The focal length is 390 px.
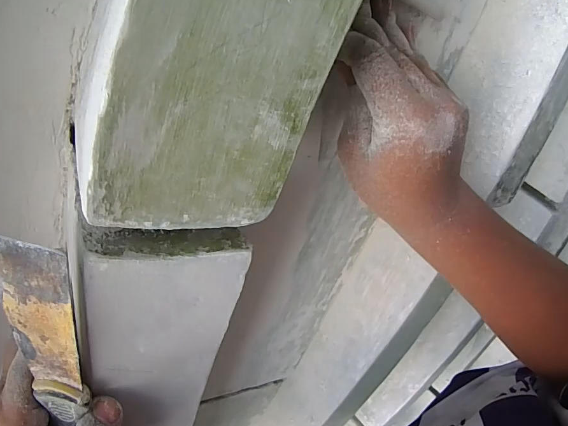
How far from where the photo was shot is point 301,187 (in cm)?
28.9

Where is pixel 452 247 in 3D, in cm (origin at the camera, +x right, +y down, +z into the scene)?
(10.7, 2.4, 23.5)

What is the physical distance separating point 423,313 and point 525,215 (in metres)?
0.26

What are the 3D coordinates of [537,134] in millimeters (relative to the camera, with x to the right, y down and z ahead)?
(211, -62, 273)

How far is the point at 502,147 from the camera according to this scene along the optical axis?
0.27m

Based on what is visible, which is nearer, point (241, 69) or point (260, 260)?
point (241, 69)

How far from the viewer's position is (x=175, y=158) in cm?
12.3

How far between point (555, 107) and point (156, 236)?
31.5 cm

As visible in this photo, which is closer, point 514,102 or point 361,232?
point 514,102

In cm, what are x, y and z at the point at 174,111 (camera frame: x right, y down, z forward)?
(-3.4, -3.0, 11.3)

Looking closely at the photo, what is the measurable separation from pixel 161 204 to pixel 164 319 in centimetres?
6.7

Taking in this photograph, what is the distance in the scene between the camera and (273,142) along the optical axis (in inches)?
5.55

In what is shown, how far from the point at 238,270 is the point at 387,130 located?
105 millimetres

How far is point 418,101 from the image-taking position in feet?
0.63

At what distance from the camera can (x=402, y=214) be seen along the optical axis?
231mm

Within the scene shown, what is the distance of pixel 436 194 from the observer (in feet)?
0.72

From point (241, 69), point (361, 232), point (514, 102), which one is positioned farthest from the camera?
point (361, 232)

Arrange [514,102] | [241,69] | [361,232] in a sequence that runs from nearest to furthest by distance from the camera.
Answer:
[241,69] → [514,102] → [361,232]

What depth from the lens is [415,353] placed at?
656 millimetres

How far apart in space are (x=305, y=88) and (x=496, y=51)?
0.740ft

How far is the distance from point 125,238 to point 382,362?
0.34m

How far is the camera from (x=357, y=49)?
0.629 feet
